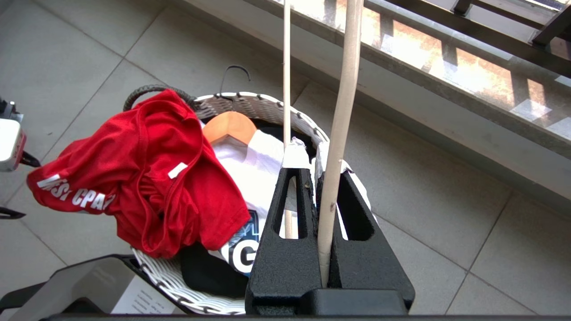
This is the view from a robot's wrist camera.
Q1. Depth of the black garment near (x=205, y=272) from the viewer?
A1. 45.3 centimeters.

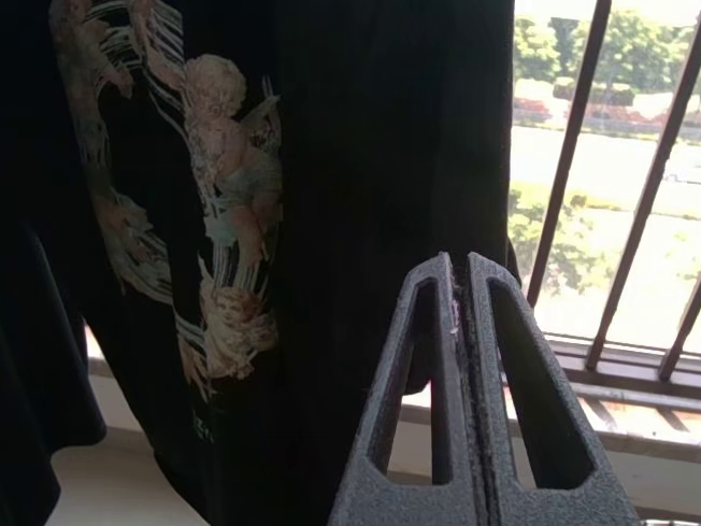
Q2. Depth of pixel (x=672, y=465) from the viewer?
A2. 113.8 centimeters.

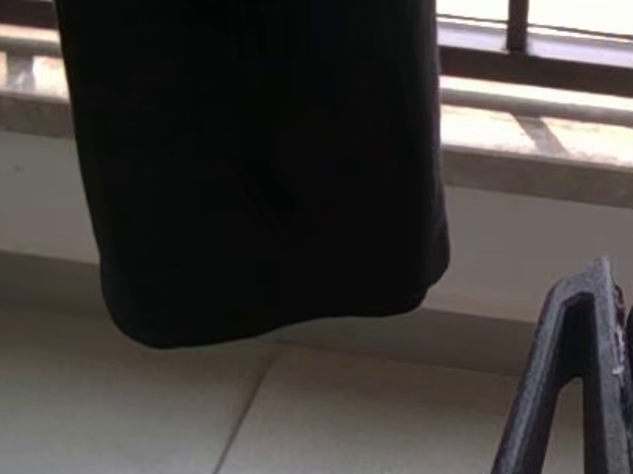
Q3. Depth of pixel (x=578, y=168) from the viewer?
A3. 89.1 centimeters.

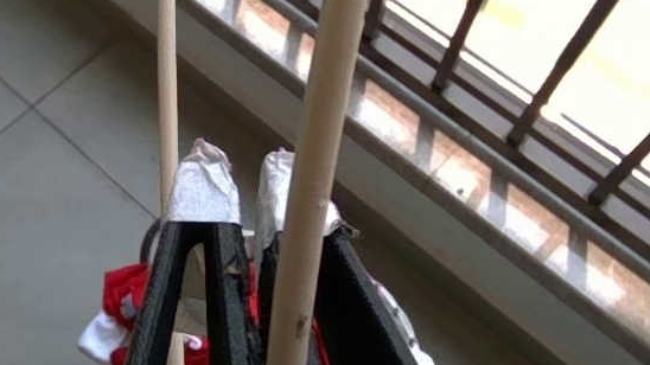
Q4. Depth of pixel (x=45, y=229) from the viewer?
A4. 129.9 centimeters.

